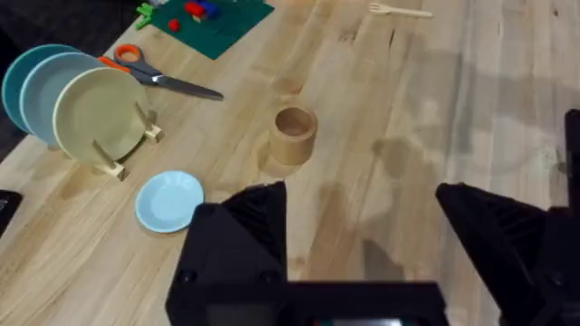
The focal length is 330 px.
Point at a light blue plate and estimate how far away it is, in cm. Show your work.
Location: (169, 196)
Endpoints: (150, 229), (185, 173)
Span in the image = √((185 − 150)² + (229 − 173)²) = 66 px
True span ≈ 7.7 cm
Depth = focal length × true span / span in the image = 330 × 7.7 / 66 = 38.5 cm
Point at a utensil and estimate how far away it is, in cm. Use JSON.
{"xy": [148, 75], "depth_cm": 48.8}
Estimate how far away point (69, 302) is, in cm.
34.3
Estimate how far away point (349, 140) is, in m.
0.45
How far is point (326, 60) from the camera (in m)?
0.53
